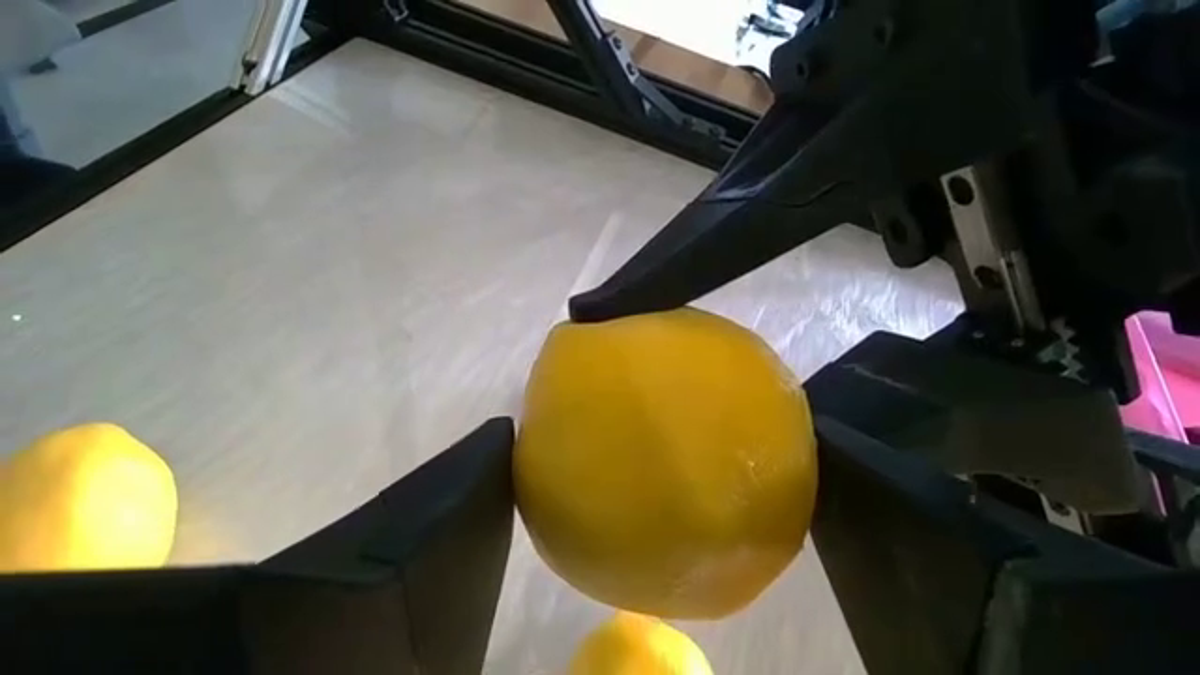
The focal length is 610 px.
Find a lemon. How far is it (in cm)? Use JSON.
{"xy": [548, 479], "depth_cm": 9.1}
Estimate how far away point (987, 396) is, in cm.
11.5
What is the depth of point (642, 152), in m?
0.449
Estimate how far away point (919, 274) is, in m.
0.423
